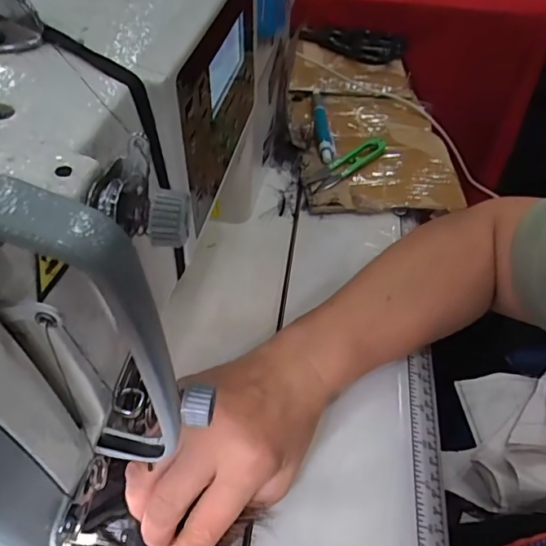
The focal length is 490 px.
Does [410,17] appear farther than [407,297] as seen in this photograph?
Yes

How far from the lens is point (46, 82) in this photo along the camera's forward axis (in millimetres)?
139

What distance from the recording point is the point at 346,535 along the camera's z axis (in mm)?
275

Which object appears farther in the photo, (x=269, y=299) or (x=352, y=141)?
(x=352, y=141)

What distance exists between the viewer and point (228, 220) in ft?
1.412

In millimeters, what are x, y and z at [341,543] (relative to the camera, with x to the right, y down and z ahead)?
(37, 149, 272)

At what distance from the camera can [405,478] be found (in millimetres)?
299

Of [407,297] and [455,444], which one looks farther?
[455,444]

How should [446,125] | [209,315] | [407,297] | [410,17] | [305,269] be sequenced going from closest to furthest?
[407,297] → [209,315] → [305,269] → [410,17] → [446,125]

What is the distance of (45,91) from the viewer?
0.137 m

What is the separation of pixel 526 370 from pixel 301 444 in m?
0.586

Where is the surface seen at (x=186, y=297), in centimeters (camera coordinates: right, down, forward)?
(-6.5, 1.8, 36.9)

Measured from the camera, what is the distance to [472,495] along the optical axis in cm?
56.7

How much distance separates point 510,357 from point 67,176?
0.741 m

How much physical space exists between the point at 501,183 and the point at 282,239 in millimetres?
639

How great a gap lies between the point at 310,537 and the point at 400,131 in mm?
402

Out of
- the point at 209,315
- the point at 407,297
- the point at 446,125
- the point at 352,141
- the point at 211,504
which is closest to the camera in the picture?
the point at 211,504

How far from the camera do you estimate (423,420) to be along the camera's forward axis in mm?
330

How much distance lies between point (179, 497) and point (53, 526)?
10.1 cm

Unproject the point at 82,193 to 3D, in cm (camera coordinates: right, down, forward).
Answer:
(-4.6, -1.9, 11.9)

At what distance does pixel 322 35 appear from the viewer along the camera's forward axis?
0.621 meters

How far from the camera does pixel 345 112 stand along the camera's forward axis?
54.0 centimetres

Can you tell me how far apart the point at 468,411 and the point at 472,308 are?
37.0 centimetres
